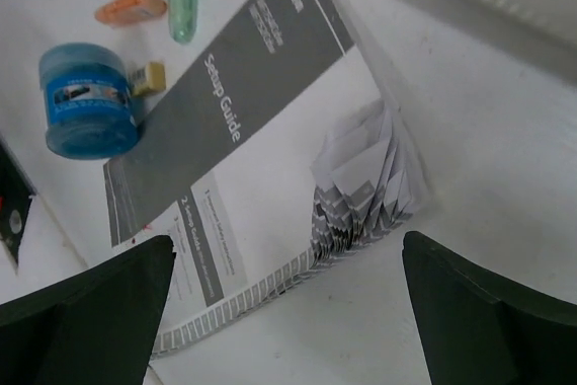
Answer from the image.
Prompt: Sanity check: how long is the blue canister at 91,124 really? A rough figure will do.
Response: 9cm.

